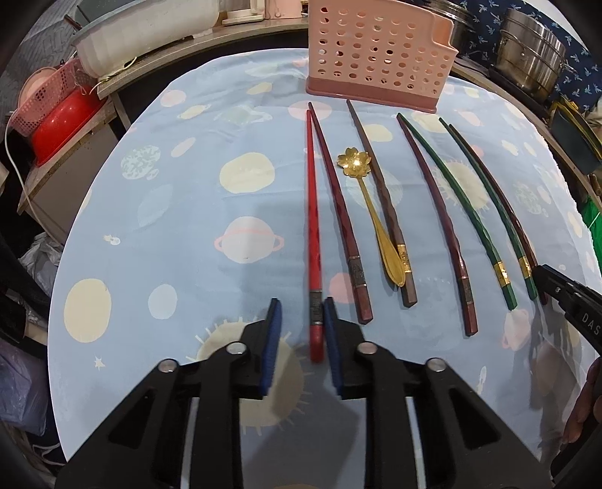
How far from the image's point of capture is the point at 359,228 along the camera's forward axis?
0.15 metres

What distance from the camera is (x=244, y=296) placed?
0.13m

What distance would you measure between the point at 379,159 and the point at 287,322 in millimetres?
156

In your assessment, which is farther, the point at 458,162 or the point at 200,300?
the point at 458,162

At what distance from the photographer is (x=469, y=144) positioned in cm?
21.0

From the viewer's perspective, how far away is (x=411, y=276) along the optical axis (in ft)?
0.43

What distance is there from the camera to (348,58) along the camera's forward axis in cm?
20.0

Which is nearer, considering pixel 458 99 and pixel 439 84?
pixel 439 84

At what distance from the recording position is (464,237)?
0.15 m

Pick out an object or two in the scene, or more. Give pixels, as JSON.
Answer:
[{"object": "pink perforated basket", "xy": [45, 96]}]

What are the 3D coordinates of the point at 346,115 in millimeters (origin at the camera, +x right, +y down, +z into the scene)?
(50, -141, 224)

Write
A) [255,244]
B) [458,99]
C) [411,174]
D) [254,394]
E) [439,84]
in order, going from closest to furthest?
[254,394] < [255,244] < [411,174] < [439,84] < [458,99]

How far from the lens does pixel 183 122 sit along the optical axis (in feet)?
0.74

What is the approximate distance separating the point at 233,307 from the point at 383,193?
0.436ft

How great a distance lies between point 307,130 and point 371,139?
0.207ft

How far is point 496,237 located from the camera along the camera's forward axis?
0.486 feet

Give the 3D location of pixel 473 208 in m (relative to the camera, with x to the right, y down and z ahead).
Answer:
(0.151, -0.032, 0.162)

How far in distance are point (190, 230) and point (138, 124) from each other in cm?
23.6
